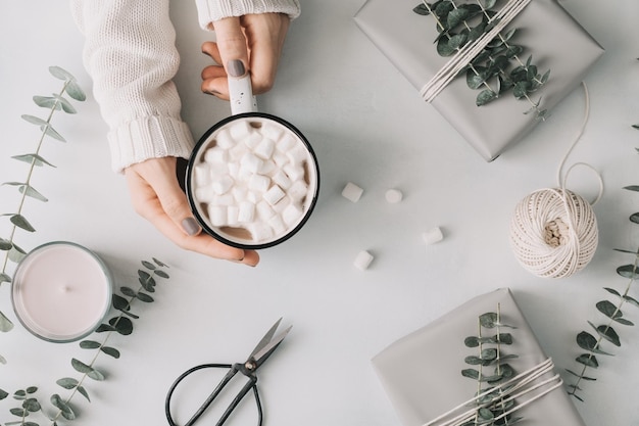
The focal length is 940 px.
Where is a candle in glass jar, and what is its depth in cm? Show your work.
Location: (61, 291)
Edge pixels: (15, 312), (108, 271)
Size in pixels = sqrt((108 - 15)**2 + (312 - 271)**2) = 102 px
Real size ~ 7.0 cm
Depth = focal length * real size / size in pixels = 940 * 7.0 / 102 = 64.5 cm
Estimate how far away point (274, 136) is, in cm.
60.4
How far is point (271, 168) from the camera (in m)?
0.601
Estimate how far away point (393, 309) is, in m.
0.668
